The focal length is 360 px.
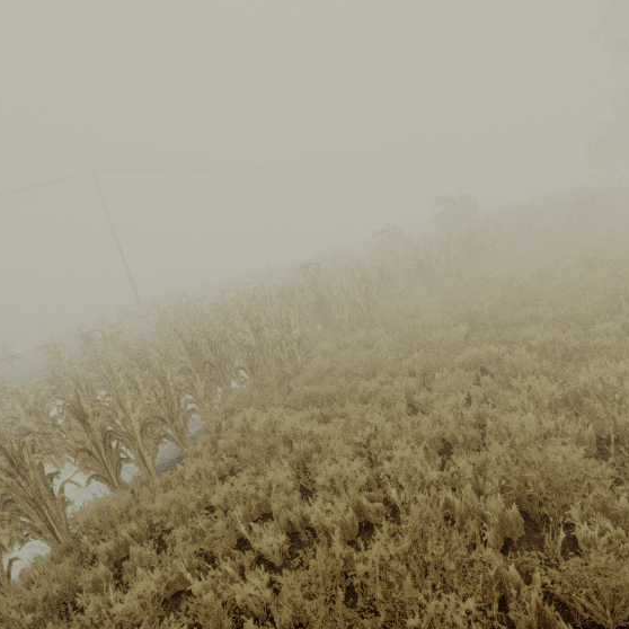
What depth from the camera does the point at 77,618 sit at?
3.31 m

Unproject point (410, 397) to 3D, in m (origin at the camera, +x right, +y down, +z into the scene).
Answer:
(1.67, 1.46, 6.36)

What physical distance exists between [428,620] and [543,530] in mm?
1456

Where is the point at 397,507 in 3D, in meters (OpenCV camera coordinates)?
(0.94, 2.23, 4.13)

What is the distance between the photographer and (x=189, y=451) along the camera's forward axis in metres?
5.99

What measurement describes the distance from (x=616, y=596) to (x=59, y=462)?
9.06 m

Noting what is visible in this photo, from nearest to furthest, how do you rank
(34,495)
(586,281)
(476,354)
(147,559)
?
1. (147,559)
2. (34,495)
3. (476,354)
4. (586,281)

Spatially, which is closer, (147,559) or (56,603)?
(56,603)

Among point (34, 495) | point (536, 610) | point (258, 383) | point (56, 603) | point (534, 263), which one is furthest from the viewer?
point (534, 263)

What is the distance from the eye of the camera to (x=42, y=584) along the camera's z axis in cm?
349

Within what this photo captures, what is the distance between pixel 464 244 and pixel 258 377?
36.9 feet

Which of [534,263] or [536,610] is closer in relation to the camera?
[536,610]

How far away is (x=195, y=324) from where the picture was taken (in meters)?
11.7

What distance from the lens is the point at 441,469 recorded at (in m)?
4.58

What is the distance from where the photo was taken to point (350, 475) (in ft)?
13.5

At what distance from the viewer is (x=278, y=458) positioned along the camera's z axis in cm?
522

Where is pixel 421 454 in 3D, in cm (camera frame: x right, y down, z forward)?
(122, 163, 419)

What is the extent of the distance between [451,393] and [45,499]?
5.92m

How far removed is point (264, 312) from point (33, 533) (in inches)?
316

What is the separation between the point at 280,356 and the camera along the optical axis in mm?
8380

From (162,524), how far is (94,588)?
0.99 m

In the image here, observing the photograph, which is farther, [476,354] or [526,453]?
[476,354]

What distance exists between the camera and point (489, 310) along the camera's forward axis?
8.80m
